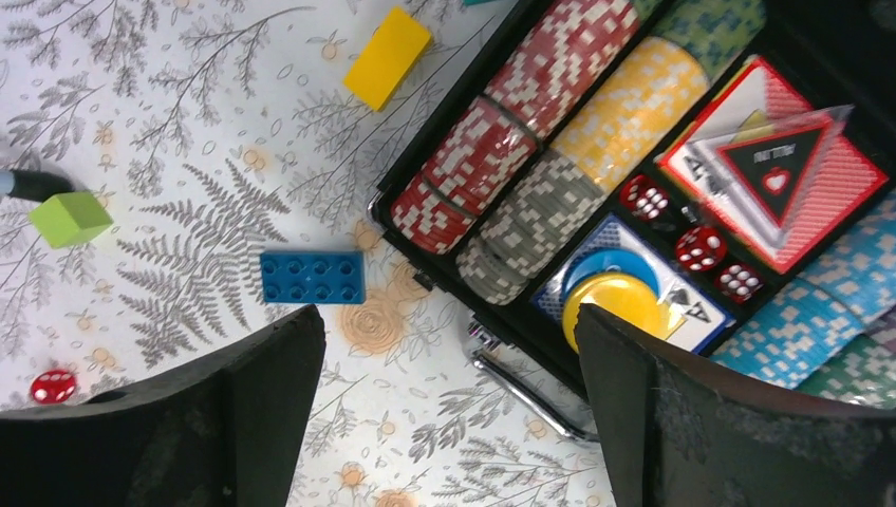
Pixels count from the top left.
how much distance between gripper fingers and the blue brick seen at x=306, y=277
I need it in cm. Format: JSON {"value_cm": 15.7}
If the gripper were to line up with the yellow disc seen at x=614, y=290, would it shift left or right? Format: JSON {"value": "right"}
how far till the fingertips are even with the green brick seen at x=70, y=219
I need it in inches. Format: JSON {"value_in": 4.2}
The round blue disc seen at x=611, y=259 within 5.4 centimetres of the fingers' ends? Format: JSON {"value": false}
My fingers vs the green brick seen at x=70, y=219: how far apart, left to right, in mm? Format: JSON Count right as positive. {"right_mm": -225}
